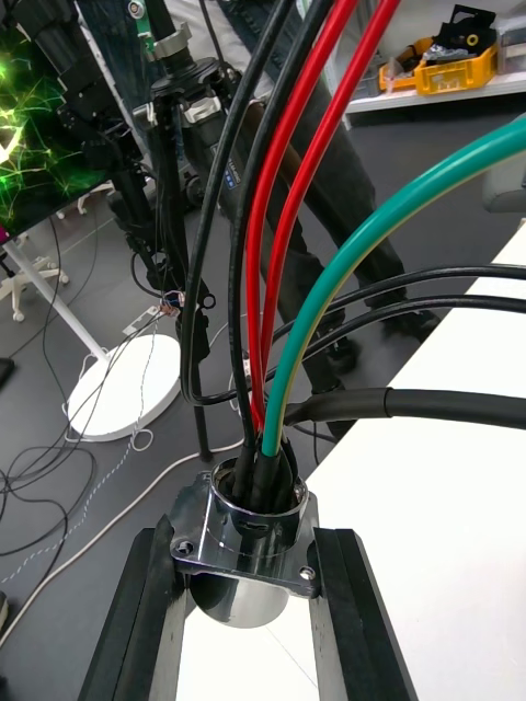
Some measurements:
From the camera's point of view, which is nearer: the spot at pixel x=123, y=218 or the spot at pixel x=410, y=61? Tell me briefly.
The spot at pixel x=123, y=218 is closer.
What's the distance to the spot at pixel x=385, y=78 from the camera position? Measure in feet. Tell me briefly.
8.6ft, roughly.
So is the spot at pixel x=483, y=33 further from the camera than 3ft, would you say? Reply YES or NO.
YES
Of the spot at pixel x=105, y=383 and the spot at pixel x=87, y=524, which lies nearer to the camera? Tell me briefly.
The spot at pixel x=87, y=524, it seems.
